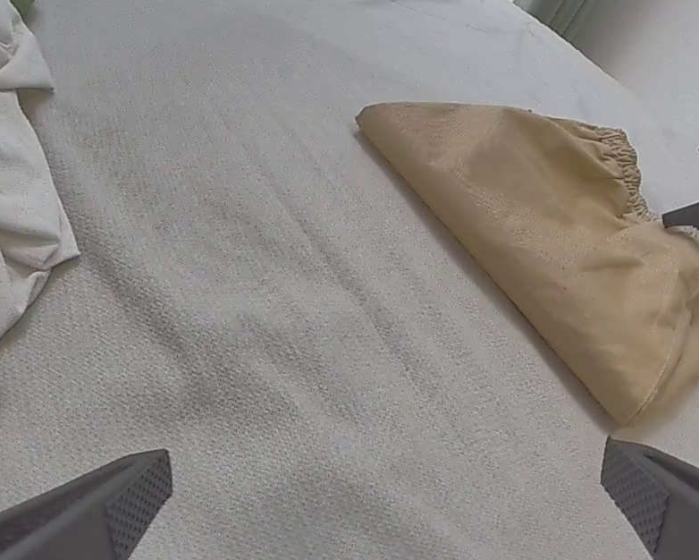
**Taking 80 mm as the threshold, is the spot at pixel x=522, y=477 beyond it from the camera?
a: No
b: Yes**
b

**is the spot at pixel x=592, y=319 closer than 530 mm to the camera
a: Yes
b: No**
a

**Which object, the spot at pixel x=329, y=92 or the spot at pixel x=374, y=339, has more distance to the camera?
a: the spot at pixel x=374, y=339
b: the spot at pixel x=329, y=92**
b

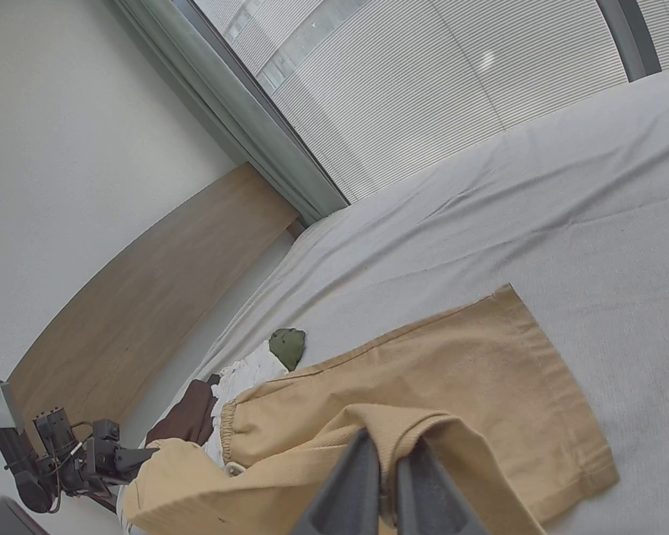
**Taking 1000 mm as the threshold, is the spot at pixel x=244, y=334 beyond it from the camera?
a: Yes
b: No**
b

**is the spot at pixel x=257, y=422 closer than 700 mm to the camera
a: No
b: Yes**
b

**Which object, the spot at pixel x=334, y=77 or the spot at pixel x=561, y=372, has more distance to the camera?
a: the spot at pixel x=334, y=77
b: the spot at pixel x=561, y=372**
a

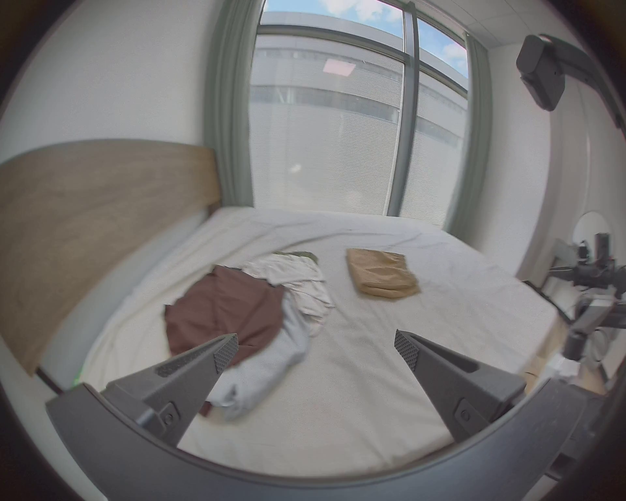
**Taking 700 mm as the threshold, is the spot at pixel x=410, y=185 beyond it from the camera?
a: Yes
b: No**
a

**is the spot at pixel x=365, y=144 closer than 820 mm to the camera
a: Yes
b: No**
b

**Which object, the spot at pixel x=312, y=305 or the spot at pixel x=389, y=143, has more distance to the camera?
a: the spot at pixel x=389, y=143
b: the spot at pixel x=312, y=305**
a

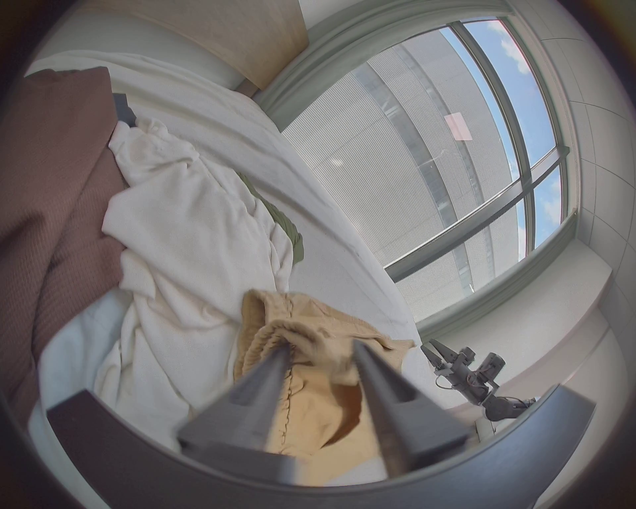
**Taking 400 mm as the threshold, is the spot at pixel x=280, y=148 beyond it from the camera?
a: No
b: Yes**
b

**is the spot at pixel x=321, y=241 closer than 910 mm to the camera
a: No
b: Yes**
b

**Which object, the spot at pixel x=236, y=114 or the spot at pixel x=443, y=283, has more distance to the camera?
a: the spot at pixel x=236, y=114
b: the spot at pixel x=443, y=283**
b

